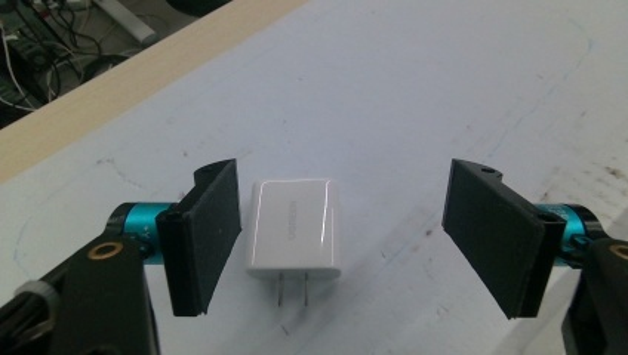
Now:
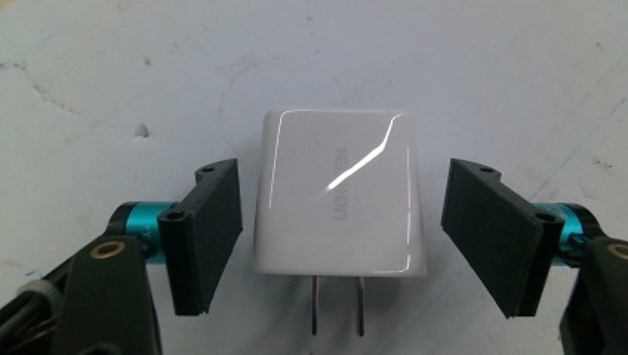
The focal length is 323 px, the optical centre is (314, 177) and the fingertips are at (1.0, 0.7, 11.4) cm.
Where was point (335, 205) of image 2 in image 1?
[289, 231]
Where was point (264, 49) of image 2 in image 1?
[256, 142]
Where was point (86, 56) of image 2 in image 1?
[148, 153]
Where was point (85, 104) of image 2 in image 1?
[147, 181]
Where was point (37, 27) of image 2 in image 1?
[120, 137]
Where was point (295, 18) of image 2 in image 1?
[275, 122]
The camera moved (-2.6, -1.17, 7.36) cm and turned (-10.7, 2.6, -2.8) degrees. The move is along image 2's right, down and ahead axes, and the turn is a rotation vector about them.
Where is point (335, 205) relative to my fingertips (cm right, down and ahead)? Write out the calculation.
Match in image 1: (289, 231)
Lens distortion: small
With the camera's turn undone = (289, 231) rotated by (10.7, -2.6, 2.8) degrees = (273, 169)
Disparity in x = 273 - 335 = -62 px
Pixels from centre = 273 - 314 = -41 px
Depth = (focal length × move right - pixels from centre × move ahead) / disparity = (323 × (-2.6) - (-41) × 7.36) / (-62) = (-839.8 - (-301.76)) / (-62) = -538.04 / (-62) = 8.7 cm
Right of the camera = (x - centre x) × depth / focal length = (335 - 314) × 8.7 / 323 = 0.6 cm
Down from the camera = (y - centre y) × depth / focal length = (205 - 177) × 8.7 / 323 = 0.8 cm
Offset = (right, down, depth) - fingertips = (0.6, 0.8, 8.7) - (1.0, 0.7, 11.4) = (-0.4, 0.1, -2.7) cm
Would the fingertips close on that exact spot? maybe
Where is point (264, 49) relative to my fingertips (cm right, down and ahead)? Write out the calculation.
Match in image 1: (256, 142)
Lens distortion: small
With the camera's turn undone = (256, 142) rotated by (10.7, -2.6, 2.8) degrees = (241, 75)
Disparity in y = 75 - 49 = 26 px
Pixels from centre = 75 - 177 = -102 px
Depth = (focal length × move down - pixels from centre × move ahead) / disparity = (323 × (-1.17) - (-102) × 7.36) / 26 = (-377.91 - (-750.72)) / 26 = 372.81 / 26 = 14.3 cm
Right of the camera = (x - centre x) × depth / focal length = (264 - 314) × 14.3 / 323 = -2.2 cm
Down from the camera = (y - centre y) × depth / focal length = (49 - 177) × 14.3 / 323 = -5.7 cm
Offset = (right, down, depth) - fingertips = (-2.2, -5.7, 14.3) - (1.0, 0.7, 11.4) = (-3.2, -6.4, 2.9) cm
Would the fingertips close on that exact spot? no
